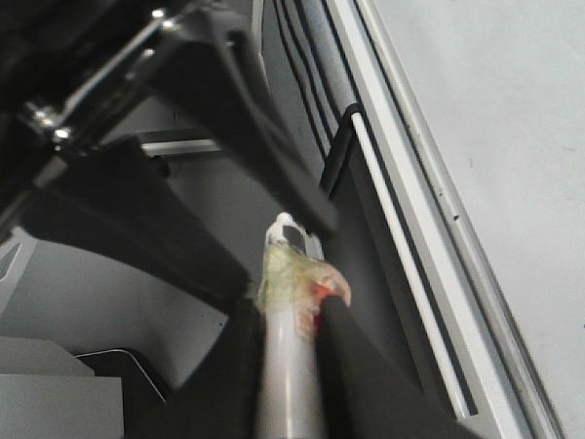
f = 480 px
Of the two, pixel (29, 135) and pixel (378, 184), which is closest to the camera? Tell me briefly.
Looks like pixel (29, 135).

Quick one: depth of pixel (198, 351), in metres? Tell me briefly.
About 1.082 m.

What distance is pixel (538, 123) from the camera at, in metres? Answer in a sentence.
Pixel (538, 123) sits about 0.241 m away.

